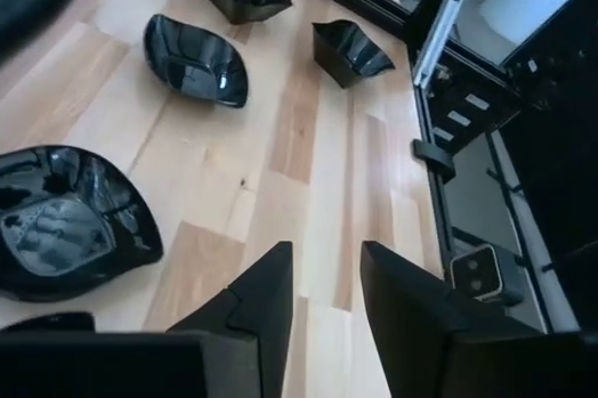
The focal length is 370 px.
How big is the sideways gap from the hand to the glossy black wavy-rimmed mini plate at (33, 219), and which way?
left by 14.0 cm
How far is it, along the gripper's heading, from the fingertips to the glossy black wavy-rimmed mini plate at (33, 219)?
6.9 cm
